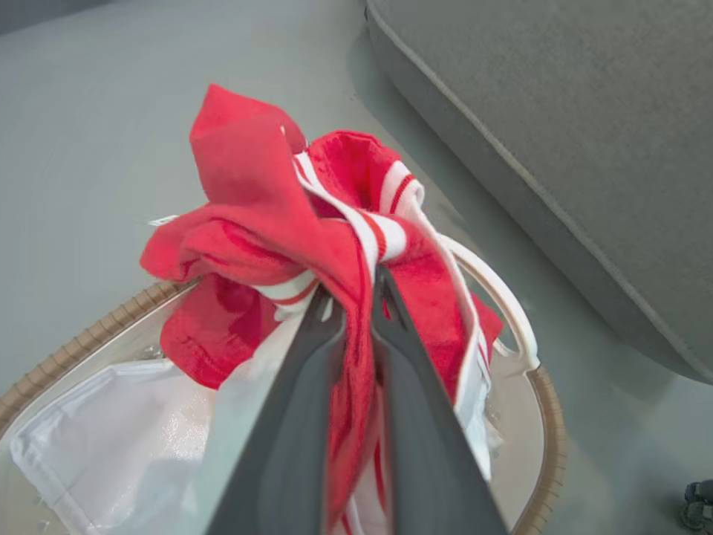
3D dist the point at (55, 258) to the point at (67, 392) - 20.0 cm.
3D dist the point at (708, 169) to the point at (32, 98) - 61.5 cm.
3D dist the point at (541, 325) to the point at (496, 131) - 24.1 cm.
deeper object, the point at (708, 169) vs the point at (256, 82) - The point at (256, 82).
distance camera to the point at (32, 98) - 37.8 cm.
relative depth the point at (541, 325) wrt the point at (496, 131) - 10.4 cm.
